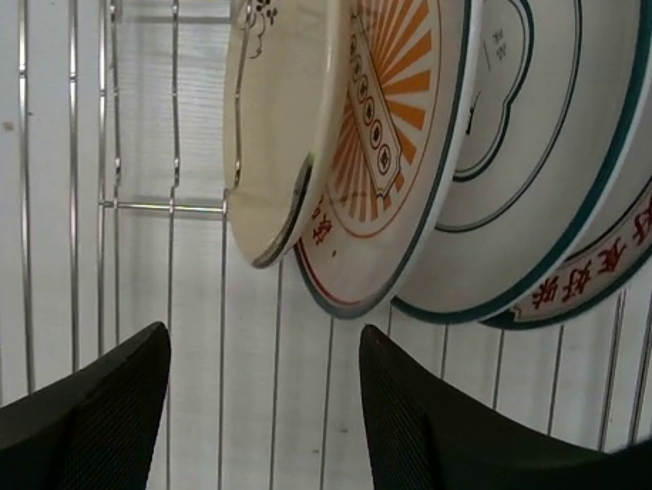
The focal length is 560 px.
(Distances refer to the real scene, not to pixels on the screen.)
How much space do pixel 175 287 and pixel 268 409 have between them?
0.305ft

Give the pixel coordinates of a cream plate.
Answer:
[275,96]

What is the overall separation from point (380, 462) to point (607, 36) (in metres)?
0.127

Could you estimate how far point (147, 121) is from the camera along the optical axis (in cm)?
31.7

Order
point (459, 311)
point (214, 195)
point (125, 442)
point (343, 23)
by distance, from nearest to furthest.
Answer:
point (125, 442), point (343, 23), point (459, 311), point (214, 195)

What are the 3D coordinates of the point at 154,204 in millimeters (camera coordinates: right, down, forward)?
(-101, -24, 322)

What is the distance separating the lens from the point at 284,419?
0.334m

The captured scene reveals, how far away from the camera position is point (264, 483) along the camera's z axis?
0.339 metres

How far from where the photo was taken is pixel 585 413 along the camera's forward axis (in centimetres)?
32.8

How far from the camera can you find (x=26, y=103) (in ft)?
1.045

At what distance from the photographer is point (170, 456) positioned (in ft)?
1.113

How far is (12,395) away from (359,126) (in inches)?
11.03

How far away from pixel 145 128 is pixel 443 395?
0.271 m

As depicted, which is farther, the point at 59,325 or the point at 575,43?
the point at 59,325

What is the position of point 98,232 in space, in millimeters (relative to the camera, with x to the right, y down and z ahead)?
(-136, -7, 326)

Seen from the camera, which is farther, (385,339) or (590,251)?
(590,251)

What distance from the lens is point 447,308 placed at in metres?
0.207

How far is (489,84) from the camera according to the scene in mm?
204
